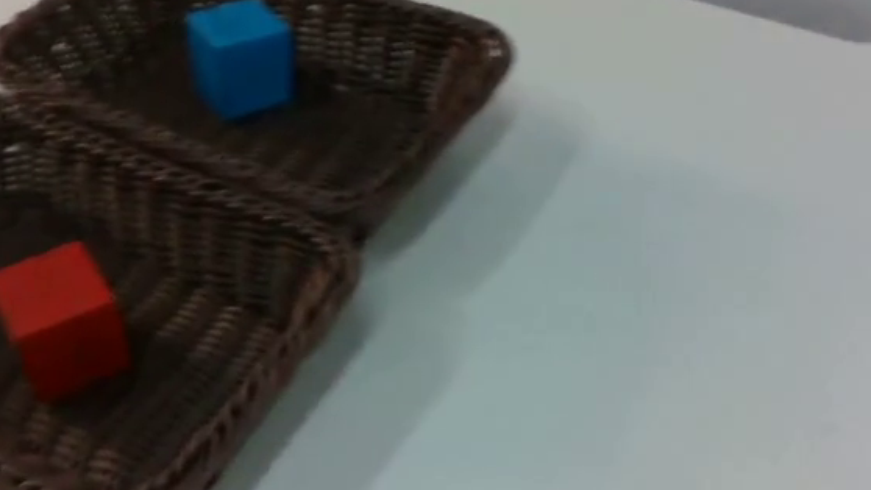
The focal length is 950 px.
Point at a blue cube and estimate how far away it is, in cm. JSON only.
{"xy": [241, 55], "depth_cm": 58.4}
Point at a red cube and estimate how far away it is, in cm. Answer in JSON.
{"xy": [60, 317], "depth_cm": 44.4}
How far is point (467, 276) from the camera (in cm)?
54.0
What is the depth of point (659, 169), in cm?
59.7
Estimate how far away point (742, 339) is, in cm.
50.4
